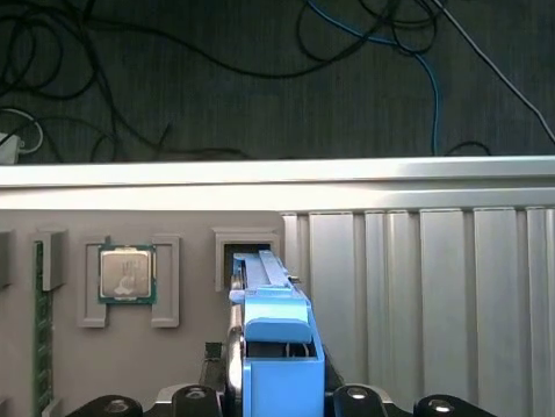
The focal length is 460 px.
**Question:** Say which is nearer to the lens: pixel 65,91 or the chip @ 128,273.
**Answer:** The chip @ 128,273

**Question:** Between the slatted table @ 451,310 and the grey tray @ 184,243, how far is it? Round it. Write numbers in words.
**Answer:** Eight inches

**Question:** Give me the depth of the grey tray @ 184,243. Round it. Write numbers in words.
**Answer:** Twelve inches

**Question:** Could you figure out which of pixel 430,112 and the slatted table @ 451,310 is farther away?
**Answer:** Pixel 430,112

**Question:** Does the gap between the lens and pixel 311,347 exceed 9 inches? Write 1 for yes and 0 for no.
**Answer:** 0

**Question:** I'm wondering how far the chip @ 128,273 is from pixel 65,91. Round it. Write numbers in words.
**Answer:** Thirty-seven inches

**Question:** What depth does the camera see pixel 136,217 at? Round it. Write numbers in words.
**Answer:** Twelve inches

